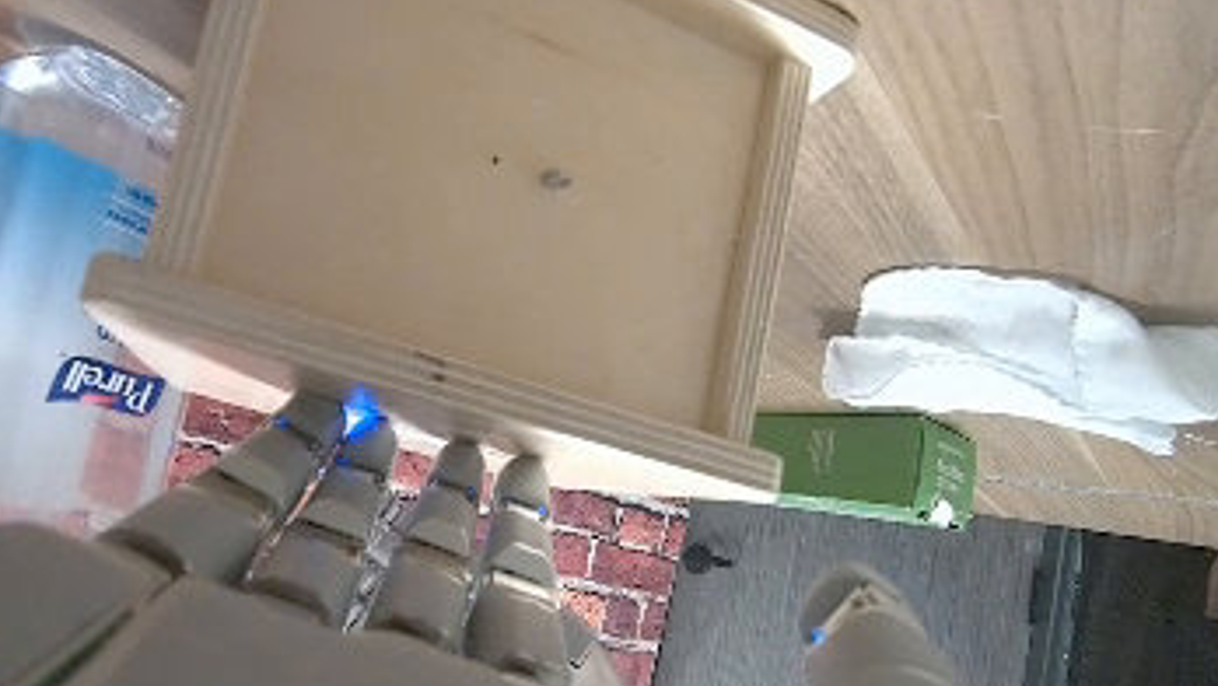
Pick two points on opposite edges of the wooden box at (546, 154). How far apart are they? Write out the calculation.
Physical size ≈ 12.2 cm
Edges: (196, 65), (786, 215)
Apparent size = √((786 - 196)² + (215 - 65)²) = 609 px
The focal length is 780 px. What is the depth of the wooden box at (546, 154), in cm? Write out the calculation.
Distance from the camera = focal length × physical size / apparent size = 780 × 12.2 / 609 = 15.6 cm
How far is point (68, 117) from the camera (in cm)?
28.6
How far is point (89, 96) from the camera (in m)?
0.290
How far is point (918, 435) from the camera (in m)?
0.507
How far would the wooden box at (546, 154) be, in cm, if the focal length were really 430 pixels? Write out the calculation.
Distance from the camera = focal length × physical size / apparent size = 430 × 12.2 / 609 = 8.6 cm
